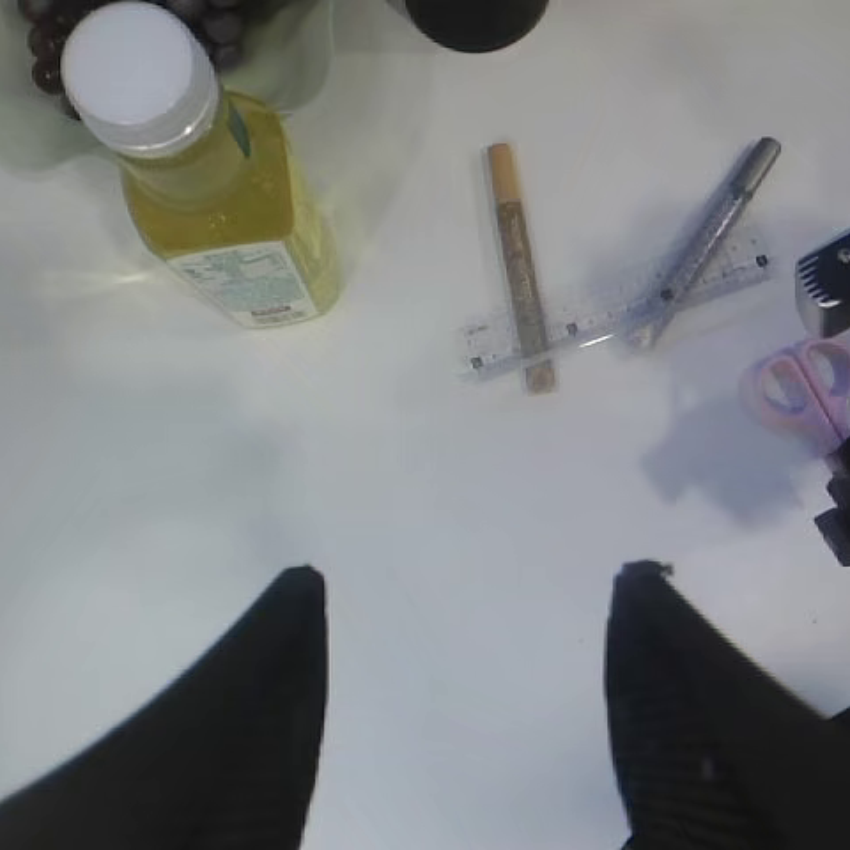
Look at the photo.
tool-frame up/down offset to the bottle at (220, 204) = up 1 in
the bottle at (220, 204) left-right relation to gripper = left
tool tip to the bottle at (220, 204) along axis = 8 in
